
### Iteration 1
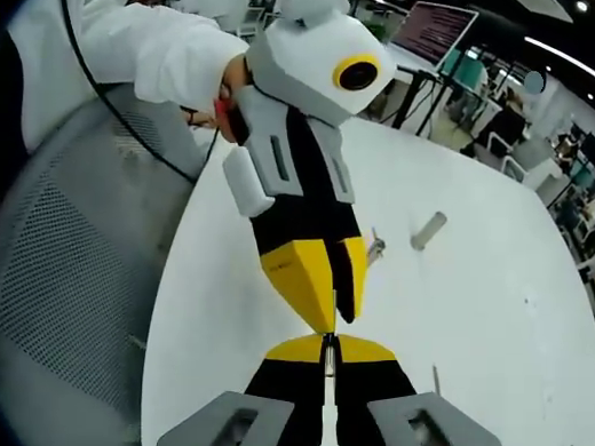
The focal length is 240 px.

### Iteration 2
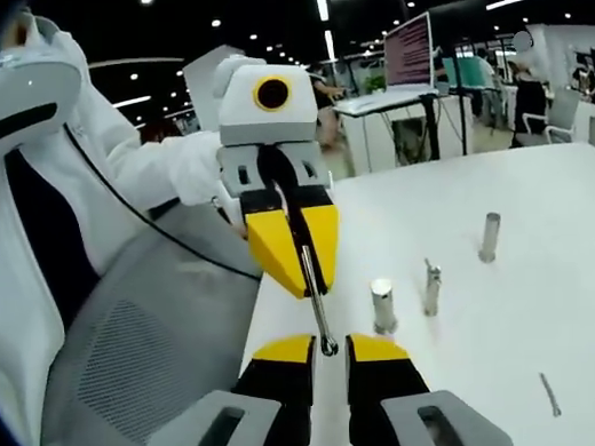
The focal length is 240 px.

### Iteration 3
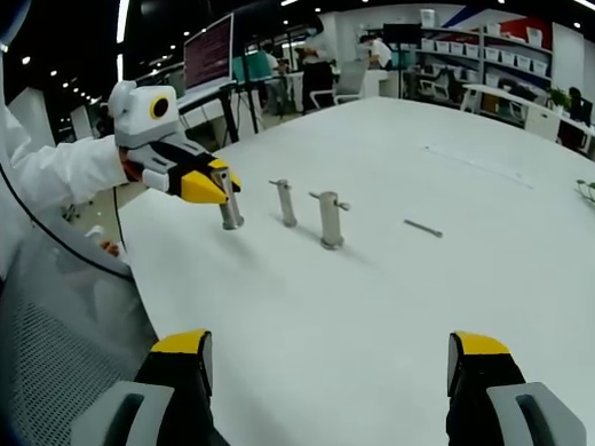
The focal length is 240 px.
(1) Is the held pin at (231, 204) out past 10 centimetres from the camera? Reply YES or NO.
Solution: YES.
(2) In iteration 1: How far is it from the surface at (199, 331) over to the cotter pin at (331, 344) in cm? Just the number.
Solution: 15.3
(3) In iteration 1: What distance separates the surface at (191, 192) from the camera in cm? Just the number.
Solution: 33.0
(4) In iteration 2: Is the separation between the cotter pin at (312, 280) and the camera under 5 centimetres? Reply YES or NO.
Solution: NO.
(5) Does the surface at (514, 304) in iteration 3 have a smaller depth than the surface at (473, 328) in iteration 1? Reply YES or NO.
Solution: YES.
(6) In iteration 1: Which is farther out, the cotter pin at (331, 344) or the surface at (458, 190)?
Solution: surface at (458, 190)
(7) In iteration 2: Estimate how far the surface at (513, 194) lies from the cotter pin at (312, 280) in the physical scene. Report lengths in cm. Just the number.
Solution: 46.2
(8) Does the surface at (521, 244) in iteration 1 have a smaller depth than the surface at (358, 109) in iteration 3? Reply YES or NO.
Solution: YES.
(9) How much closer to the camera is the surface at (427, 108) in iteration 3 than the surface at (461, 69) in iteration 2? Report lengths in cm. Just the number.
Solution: 32.3
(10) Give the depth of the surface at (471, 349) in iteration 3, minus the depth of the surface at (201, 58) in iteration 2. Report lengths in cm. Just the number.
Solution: -321.8
